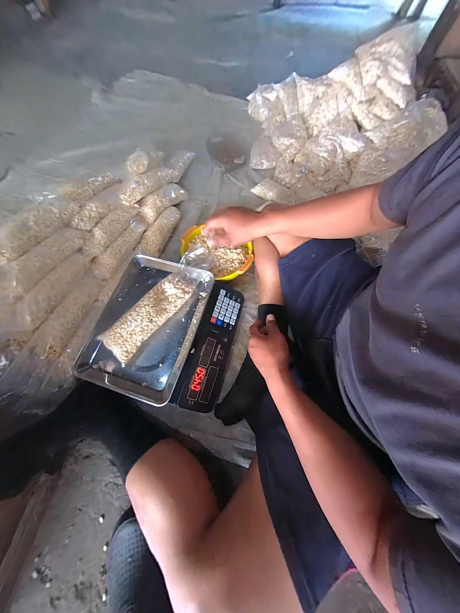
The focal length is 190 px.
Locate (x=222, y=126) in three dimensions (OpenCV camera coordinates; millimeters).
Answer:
(-35, -879, 945)

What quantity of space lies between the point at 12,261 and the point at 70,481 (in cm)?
51.6

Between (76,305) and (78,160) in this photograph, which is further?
(78,160)

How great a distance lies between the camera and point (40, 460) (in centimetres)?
41.1

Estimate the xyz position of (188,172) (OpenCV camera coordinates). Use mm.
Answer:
(-185, -595, 857)

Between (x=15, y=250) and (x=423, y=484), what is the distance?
776mm

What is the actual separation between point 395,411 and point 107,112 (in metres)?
1.679

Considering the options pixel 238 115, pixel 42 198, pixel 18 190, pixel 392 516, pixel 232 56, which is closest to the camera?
pixel 392 516

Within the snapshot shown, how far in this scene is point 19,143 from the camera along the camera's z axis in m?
1.074

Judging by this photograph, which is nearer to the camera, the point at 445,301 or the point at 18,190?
the point at 445,301

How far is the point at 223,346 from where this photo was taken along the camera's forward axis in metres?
0.505

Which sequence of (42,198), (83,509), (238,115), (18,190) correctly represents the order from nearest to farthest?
(83,509)
(42,198)
(18,190)
(238,115)

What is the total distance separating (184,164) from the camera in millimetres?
845

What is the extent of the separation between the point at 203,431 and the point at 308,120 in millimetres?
1175

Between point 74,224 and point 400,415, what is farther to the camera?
point 74,224

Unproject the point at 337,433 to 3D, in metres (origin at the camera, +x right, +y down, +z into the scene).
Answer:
(0.170, 0.201, 0.307)

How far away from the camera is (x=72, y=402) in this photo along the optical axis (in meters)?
0.469

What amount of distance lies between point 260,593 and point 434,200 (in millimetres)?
528

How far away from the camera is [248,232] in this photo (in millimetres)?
439

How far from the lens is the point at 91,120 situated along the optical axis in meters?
1.026

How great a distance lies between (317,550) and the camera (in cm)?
26.6

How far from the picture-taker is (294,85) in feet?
2.746

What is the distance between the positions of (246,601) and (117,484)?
0.333m
